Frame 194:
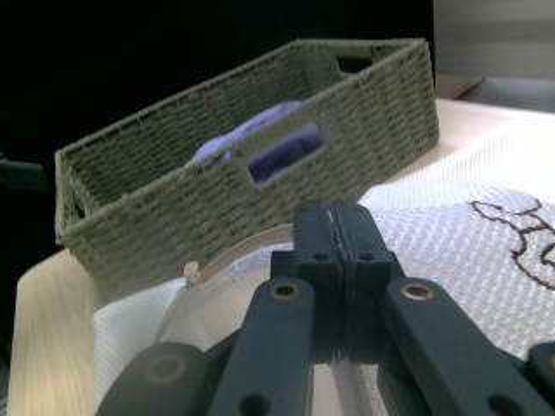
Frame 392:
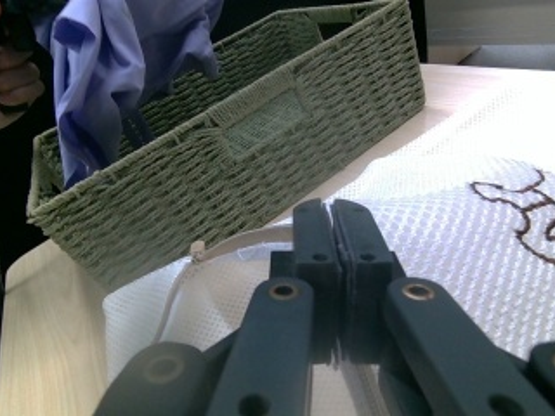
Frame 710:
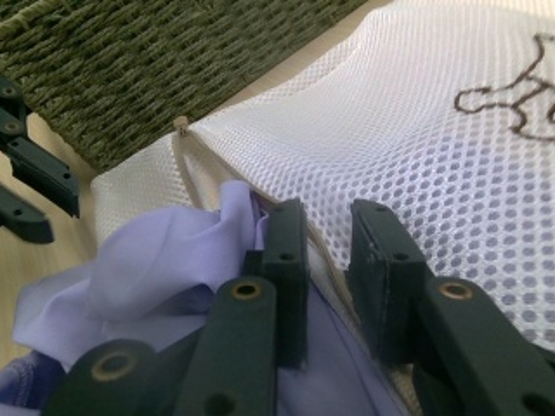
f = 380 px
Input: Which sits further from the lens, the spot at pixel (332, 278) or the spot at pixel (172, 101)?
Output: I think the spot at pixel (172, 101).
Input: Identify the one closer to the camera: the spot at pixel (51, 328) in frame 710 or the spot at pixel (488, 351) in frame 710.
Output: the spot at pixel (488, 351) in frame 710
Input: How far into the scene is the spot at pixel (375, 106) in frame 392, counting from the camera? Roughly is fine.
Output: The spot at pixel (375, 106) in frame 392 sits about 38 cm away.
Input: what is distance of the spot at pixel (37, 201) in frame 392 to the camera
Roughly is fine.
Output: The spot at pixel (37, 201) in frame 392 sits about 30 cm away.
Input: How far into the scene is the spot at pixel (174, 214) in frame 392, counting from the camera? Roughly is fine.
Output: The spot at pixel (174, 214) in frame 392 sits about 32 cm away.
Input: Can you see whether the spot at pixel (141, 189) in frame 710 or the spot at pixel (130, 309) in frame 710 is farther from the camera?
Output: The spot at pixel (141, 189) in frame 710.
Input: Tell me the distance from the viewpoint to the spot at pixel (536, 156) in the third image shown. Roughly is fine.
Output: That's 12 cm.
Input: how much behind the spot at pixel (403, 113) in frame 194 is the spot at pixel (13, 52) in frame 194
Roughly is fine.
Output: Just about 46 cm.
